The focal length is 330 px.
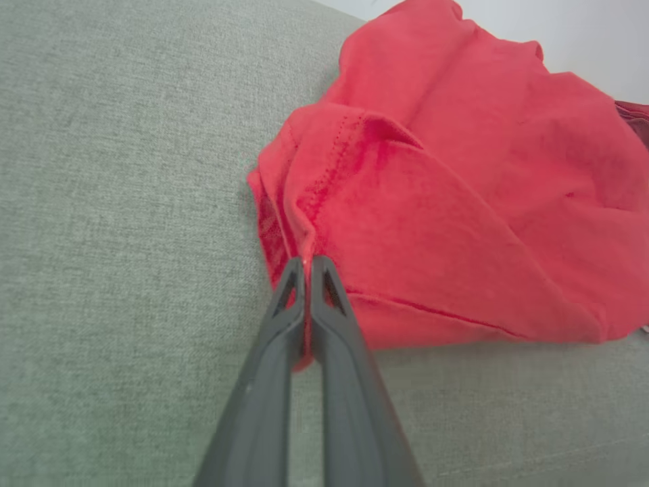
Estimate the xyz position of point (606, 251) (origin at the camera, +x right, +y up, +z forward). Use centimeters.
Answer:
(18.5, -0.6, 21.8)

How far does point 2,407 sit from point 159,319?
0.049m

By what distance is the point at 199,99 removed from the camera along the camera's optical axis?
16.4 cm

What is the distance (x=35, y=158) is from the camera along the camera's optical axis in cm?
11.6

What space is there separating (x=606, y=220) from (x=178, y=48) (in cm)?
29.3

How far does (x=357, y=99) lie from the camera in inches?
7.37

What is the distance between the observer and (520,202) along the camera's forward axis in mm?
208

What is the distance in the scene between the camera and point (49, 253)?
10.2cm

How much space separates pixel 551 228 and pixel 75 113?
0.267 meters

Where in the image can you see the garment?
(445, 202)

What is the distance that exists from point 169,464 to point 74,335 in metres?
0.050

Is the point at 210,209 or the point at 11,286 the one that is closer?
the point at 11,286

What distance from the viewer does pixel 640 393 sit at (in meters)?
0.192

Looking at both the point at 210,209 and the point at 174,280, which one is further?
the point at 210,209

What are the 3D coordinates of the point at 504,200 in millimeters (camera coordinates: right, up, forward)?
(111, 26, 207)

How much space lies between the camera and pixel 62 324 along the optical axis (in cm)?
9.5

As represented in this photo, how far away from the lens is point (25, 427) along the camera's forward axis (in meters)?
0.082

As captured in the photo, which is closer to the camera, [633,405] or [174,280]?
[174,280]
